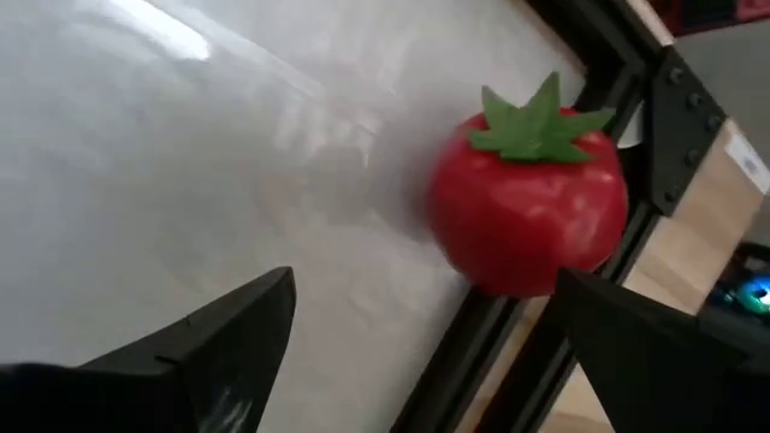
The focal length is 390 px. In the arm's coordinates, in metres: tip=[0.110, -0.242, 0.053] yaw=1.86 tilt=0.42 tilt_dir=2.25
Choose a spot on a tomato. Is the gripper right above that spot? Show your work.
Tomato: pixel (529, 206)
Where the gripper would land: (365, 241)
Gap right in the image ≈ 0.034 m
Gap up in the image ≈ 0.021 m
Image right, in the arm's axes = (cos(yaw), sin(yaw)) = (cos(1.86), sin(1.86)) = (-0.285, 0.958)
Image up, in the arm's axes = (-sin(yaw), cos(yaw)) = (-0.958, -0.285)
Move = gap right × image right + gap up × image up = 0.034 × (-0.285, 0.958) + 0.021 × (-0.958, -0.285) = (-0.030, 0.027) m
Goal = tip + move = (0.110, -0.242) + (-0.030, 0.027) = (0.080, -0.215) m
Distance to move = √((-0.030)² + 0.027²) = 0.040 m
Lined up (within 0.02 m)? 0.040 ≥ 0.02, so no
